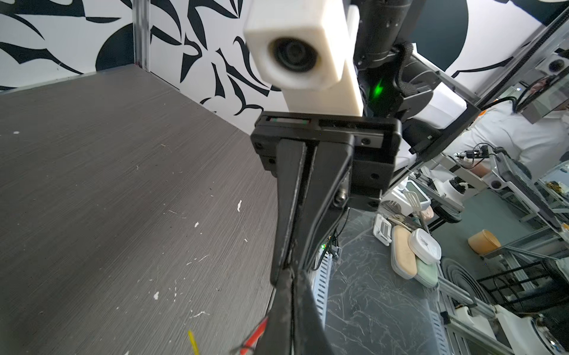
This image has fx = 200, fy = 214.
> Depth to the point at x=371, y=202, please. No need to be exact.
~15 cm.
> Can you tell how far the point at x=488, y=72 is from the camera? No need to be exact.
~53 cm.
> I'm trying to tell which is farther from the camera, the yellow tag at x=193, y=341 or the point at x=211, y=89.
The point at x=211, y=89.
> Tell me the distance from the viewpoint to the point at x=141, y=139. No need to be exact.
~52 cm.
